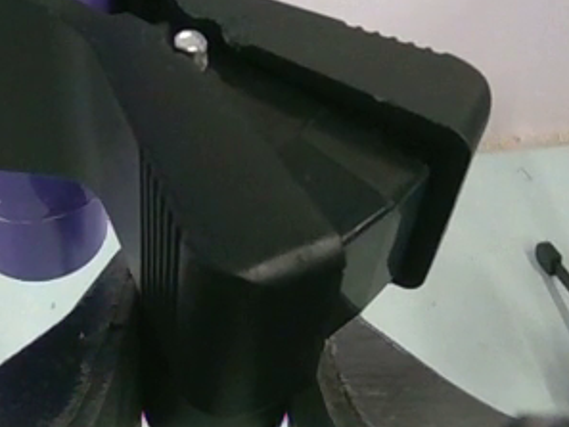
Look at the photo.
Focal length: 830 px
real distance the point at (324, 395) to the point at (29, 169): 50 mm
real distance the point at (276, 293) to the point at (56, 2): 42 mm
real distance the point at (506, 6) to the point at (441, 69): 511 mm
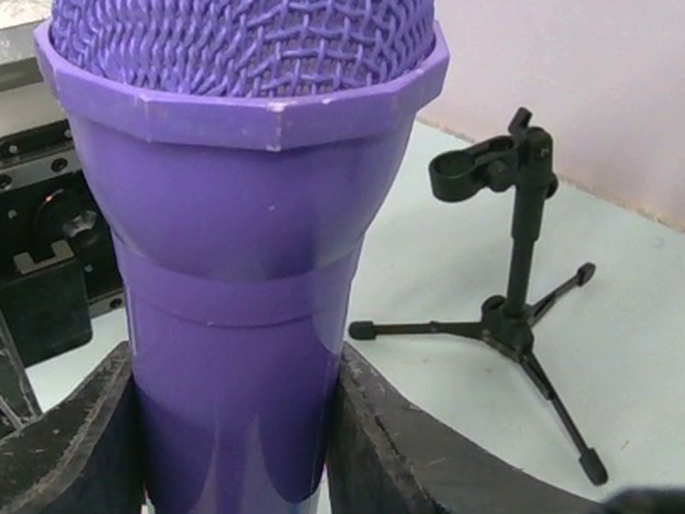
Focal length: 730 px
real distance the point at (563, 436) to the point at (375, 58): 492 mm
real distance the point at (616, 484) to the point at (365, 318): 226 mm
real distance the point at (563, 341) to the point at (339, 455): 508 mm
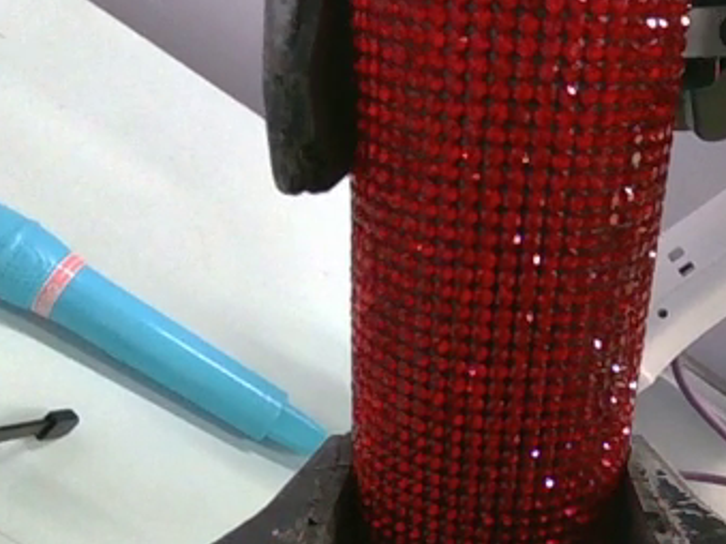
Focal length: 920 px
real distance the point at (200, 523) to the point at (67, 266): 154 mm
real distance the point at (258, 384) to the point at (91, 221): 162 mm
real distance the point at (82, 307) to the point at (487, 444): 442 mm
